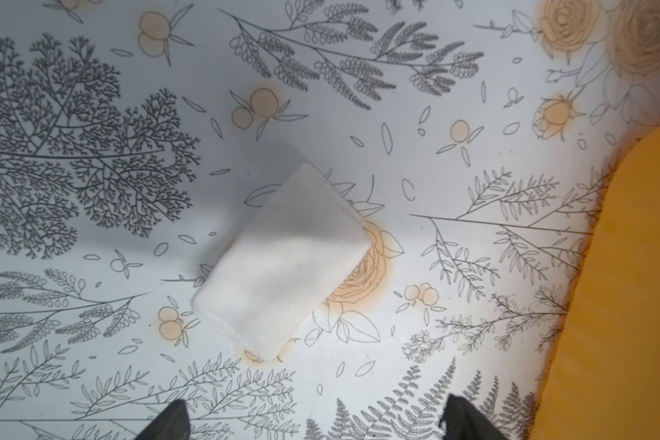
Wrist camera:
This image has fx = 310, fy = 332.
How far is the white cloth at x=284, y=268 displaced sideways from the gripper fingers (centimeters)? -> Something like 1.3 centimeters left.
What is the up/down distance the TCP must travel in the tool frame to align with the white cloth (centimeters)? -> Roughly 1.1 centimeters up.
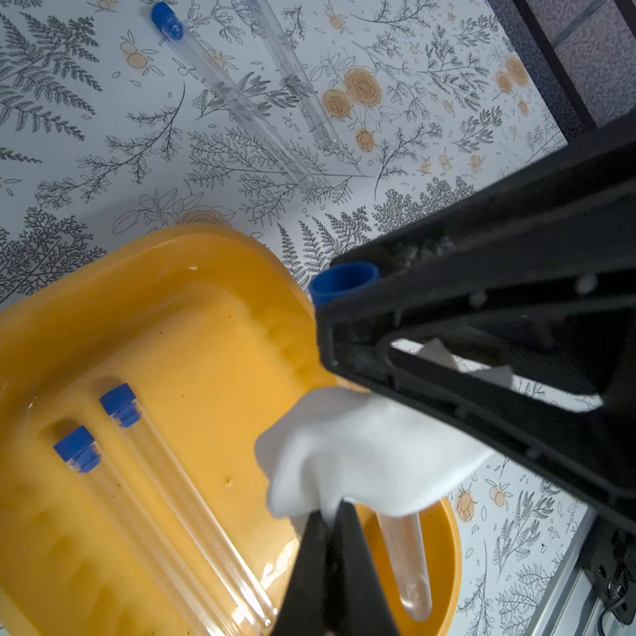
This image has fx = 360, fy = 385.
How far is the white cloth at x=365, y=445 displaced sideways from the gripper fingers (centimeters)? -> Something like 1.0 centimeters right.
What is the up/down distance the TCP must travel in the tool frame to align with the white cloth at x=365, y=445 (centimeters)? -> Roughly 1.8 centimeters up.
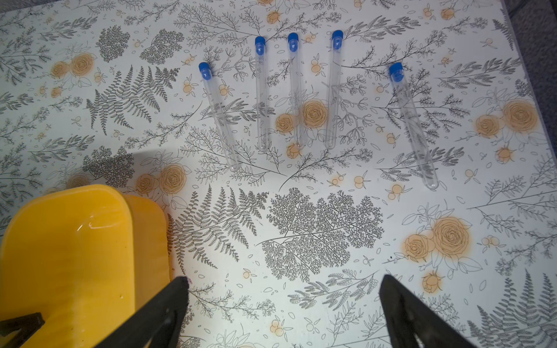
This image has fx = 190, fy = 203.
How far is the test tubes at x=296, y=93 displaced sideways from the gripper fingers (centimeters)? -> Something like 2.0 centimeters right.
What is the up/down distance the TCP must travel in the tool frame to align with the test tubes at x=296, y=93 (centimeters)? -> Roughly 6.1 centimeters up.
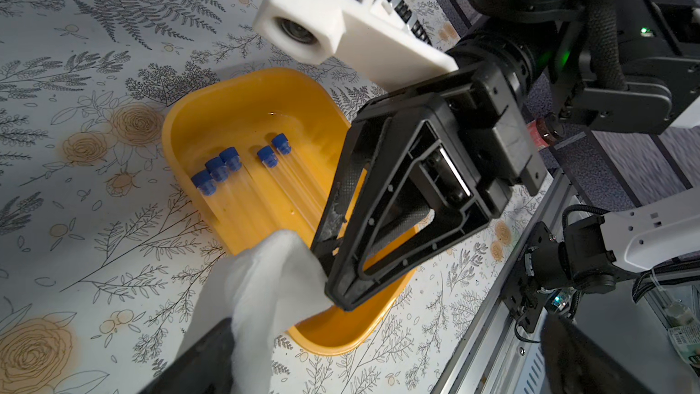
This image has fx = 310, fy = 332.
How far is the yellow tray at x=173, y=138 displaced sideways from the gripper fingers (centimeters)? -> Something like 17.2 centimeters left.
